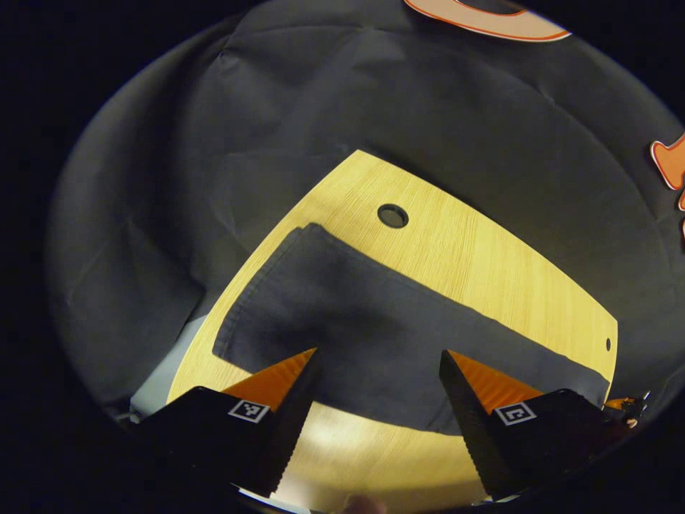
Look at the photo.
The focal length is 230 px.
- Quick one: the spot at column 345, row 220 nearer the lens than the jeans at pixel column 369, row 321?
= No
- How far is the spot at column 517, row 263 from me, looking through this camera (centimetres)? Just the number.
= 36.3
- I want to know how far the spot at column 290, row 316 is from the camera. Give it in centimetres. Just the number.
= 25.3
